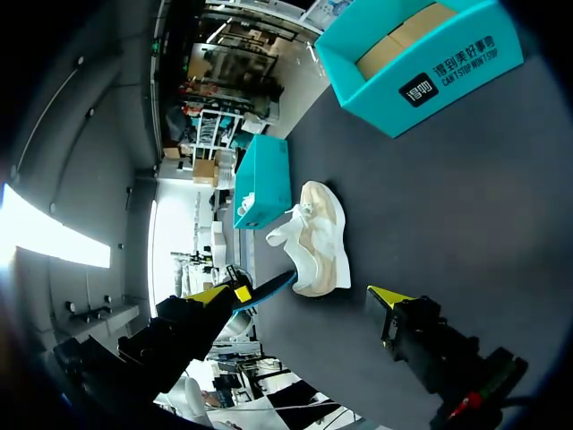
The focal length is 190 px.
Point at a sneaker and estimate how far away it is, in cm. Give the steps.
Position in the image: (311, 236)
Opposite edges: (268, 242), (342, 236)
Apparent size = sqrt((342 - 268)^2 + (242 - 236)^2) = 74 px
Actual size: about 16.5 cm
Depth = focal length * actual size / apparent size = 190 * 16.5 / 74 = 42.4 cm
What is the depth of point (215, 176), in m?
2.721
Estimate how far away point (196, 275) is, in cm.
392.1
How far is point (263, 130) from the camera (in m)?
3.610
